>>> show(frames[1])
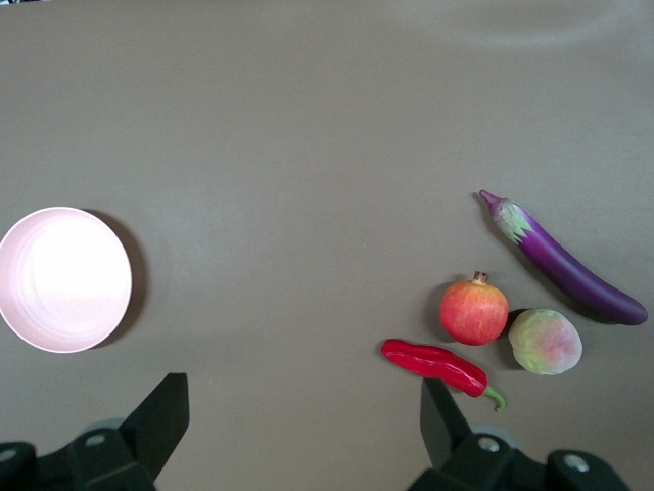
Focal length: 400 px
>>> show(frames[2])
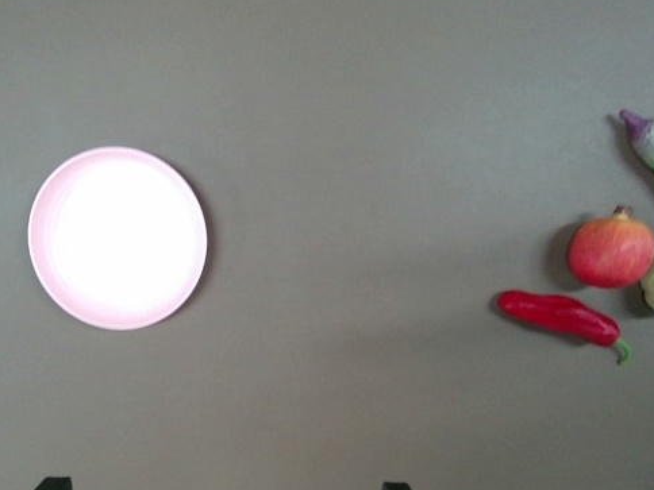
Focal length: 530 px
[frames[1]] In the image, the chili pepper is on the right.
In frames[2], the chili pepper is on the right.
